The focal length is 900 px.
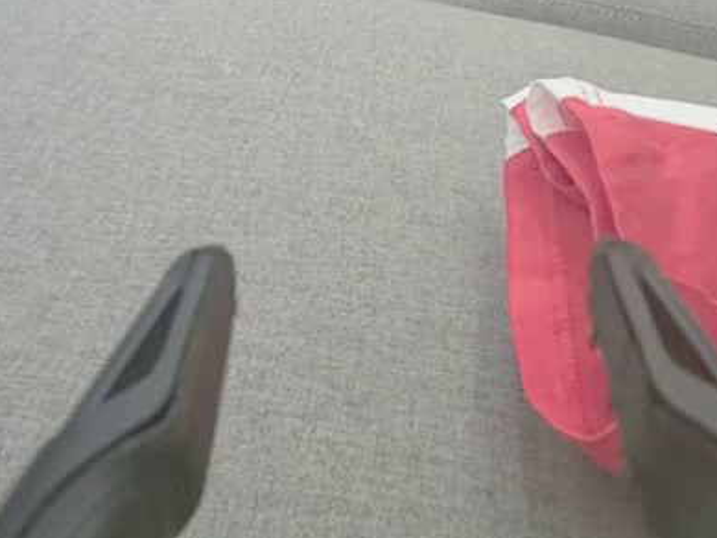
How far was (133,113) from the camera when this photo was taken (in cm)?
35.3

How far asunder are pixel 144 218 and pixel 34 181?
1.73 inches

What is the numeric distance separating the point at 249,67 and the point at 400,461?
213 mm

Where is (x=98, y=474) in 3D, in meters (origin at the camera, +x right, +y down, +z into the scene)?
(-0.021, 0.017, 0.077)

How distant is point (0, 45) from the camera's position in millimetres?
394

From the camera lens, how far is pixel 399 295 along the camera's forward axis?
0.946 ft

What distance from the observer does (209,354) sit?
0.305 ft

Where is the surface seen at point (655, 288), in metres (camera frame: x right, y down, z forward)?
(0.031, 0.002, 0.093)

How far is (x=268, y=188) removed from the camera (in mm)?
323

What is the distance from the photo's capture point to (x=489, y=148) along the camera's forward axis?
362 millimetres

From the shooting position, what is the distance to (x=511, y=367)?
272mm

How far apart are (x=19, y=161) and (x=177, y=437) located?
0.266m

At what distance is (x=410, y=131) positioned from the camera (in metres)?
0.364

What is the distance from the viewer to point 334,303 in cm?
28.2

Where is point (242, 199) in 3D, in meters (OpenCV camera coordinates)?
(-0.040, -0.025, 0.316)
